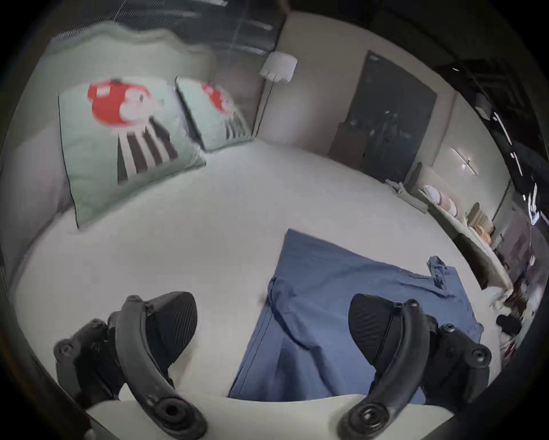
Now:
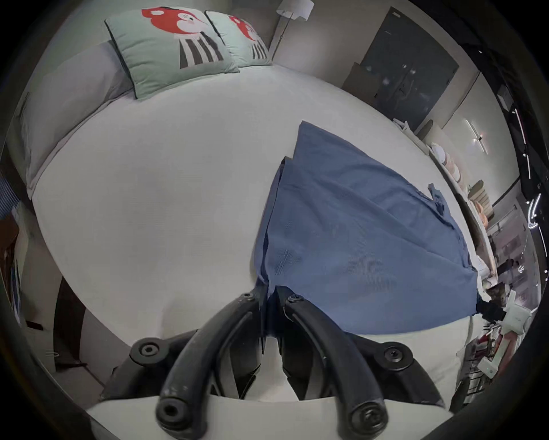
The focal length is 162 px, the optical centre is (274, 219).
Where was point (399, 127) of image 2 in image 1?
[392, 189]
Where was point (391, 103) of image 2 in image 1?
[378, 156]
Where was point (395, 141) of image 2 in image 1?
[392, 227]
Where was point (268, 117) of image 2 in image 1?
[203, 291]
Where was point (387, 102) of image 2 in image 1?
[374, 156]
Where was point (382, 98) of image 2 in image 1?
[369, 153]
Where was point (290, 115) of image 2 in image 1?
[239, 275]
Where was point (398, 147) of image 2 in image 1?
[397, 238]
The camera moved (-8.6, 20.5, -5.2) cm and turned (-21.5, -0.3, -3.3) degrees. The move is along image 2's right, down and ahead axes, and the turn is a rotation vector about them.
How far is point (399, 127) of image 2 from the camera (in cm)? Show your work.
Match in image 1: (392, 189)
Lens distortion: too large to triangulate
Estimated depth ≈ 84.2 cm
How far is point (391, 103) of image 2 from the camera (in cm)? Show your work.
Match in image 1: (378, 156)
Lens distortion: too large to triangulate
Estimated depth ≈ 176.7 cm
